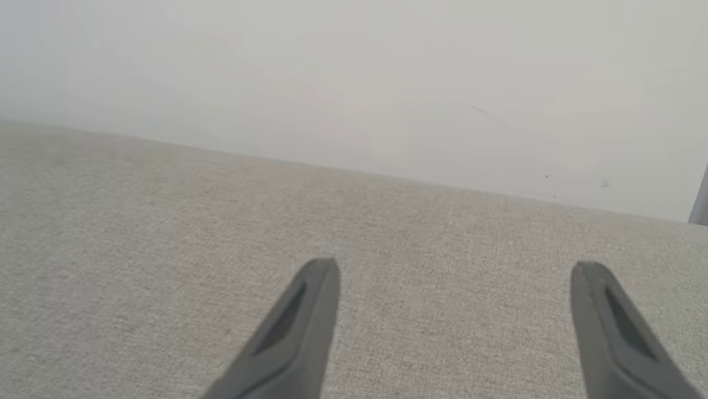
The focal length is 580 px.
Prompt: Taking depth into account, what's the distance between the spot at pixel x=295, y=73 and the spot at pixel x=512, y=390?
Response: The Euclidean distance from the spot at pixel x=295, y=73 to the spot at pixel x=512, y=390 measures 443 millimetres.

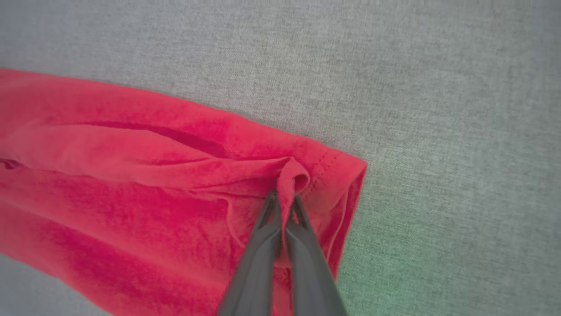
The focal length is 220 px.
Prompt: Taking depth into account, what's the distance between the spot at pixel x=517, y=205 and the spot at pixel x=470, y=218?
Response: The Euclidean distance from the spot at pixel x=517, y=205 to the spot at pixel x=470, y=218 measures 22 millimetres.

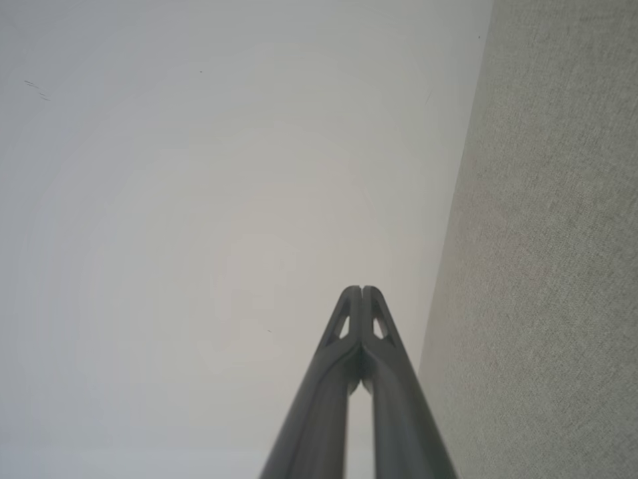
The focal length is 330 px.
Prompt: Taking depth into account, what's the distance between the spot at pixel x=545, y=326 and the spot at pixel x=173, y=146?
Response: The Euclidean distance from the spot at pixel x=545, y=326 to the spot at pixel x=173, y=146 measures 527 millimetres.

